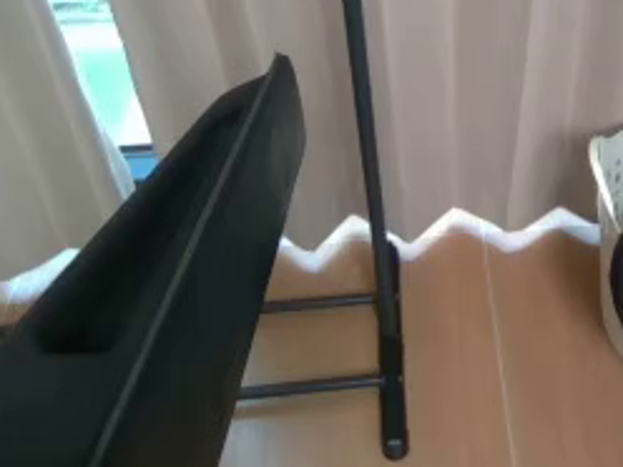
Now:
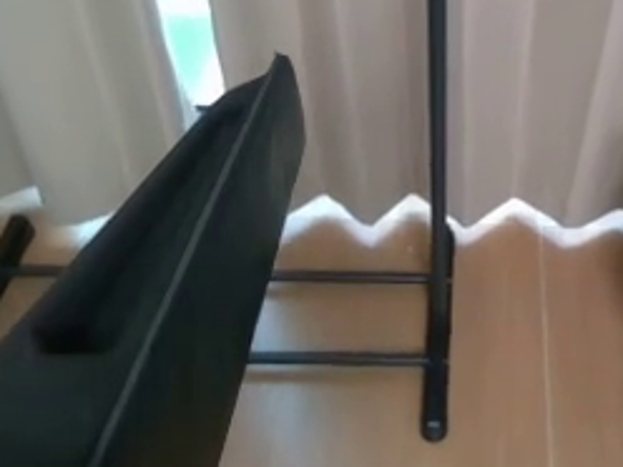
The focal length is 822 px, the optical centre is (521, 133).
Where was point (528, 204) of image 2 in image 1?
[469, 212]
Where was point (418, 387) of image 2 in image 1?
[375, 408]
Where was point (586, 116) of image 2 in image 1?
[516, 121]
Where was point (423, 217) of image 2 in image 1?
[364, 236]
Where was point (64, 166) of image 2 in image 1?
out of view
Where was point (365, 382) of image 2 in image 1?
[321, 409]
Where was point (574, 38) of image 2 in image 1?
[496, 46]
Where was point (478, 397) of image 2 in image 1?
[436, 411]
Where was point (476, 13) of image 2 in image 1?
[396, 30]
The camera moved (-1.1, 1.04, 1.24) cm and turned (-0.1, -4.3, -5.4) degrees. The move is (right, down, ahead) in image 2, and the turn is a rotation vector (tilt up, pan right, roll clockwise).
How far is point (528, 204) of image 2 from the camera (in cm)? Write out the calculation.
Match in image 1: (469, 212)
Lens distortion: small
Corrected for the turn = (469, 212) rotated by (0.1, 4.3, 5.4) degrees = (524, 208)
Parallax in x = 524 − 528 = -4 px, too small to triangulate
Estimated depth ≈ 157.1 cm
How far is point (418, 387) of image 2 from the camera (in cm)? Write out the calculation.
Match in image 1: (375, 408)
Lens distortion: small
Corrected for the turn = (375, 408) rotated by (0.1, 4.3, 5.4) degrees = (413, 391)
Parallax in x = 413 − 418 = -5 px, too small to triangulate
Estimated depth ≈ 131.1 cm
